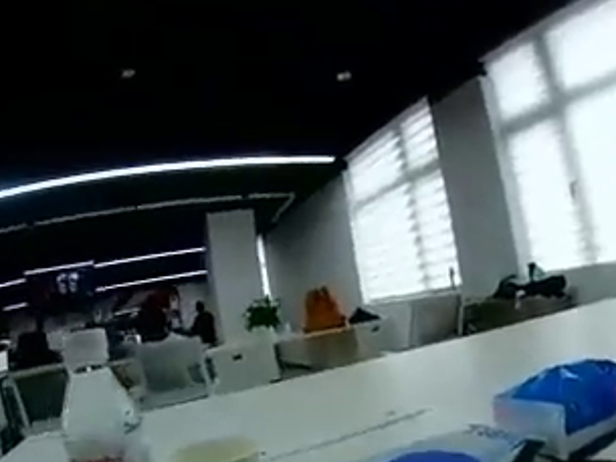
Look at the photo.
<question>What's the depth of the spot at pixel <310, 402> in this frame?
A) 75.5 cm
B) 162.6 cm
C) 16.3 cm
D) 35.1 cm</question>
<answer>A</answer>
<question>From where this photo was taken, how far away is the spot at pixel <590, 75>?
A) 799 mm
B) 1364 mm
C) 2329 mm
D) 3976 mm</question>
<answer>C</answer>
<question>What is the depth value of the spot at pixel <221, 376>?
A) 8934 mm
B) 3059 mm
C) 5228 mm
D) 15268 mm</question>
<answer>B</answer>
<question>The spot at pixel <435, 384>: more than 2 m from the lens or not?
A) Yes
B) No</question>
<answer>B</answer>
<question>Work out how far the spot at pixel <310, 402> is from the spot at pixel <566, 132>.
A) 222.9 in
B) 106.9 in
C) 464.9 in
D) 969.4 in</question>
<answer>B</answer>
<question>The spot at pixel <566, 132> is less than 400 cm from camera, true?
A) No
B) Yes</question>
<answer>B</answer>
